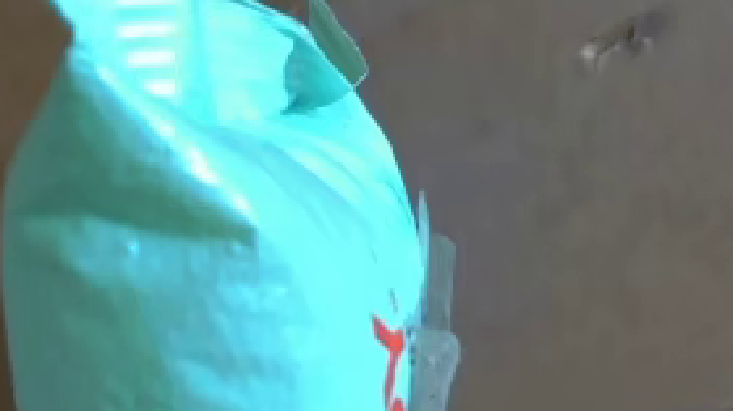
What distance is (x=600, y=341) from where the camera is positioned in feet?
0.742

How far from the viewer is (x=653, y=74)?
0.206 meters

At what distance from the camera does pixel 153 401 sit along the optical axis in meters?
0.056

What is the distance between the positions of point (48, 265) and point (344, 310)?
0.021 meters

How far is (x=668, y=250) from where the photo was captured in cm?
21.7

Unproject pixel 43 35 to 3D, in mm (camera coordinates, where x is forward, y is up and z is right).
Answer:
(224, 46, -87)

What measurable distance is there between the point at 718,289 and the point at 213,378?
189 mm

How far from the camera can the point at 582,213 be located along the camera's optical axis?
218 millimetres

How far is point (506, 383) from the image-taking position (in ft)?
0.766

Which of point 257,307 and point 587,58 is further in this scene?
point 587,58

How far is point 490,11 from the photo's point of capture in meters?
0.207

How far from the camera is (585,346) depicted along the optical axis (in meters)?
0.227

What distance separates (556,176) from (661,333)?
1.96 inches

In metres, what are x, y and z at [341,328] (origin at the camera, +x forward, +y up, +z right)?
(0.062, -0.009, -0.002)

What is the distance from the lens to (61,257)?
2.20 inches

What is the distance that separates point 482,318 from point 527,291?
0.014m

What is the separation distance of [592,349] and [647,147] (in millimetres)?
55

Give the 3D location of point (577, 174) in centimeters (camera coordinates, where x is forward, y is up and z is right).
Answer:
(21.5, 0.7, 5.1)

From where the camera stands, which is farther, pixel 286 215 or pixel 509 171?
pixel 509 171

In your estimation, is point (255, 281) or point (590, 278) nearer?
point (255, 281)

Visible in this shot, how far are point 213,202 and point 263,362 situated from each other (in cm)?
1.1
